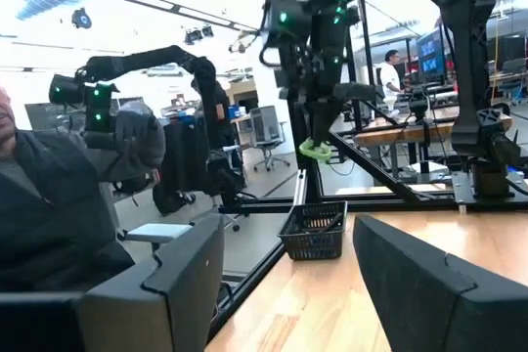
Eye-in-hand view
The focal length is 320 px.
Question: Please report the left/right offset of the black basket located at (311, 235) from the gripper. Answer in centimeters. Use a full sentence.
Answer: I need to move sideways to line up with the black basket located at (311, 235), and the move is 6.6 cm right.

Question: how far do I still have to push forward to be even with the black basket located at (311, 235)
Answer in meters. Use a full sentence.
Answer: Projected onto the approach axis, the distance from the fingertips to the black basket located at (311, 235) comes to 0.351 m.

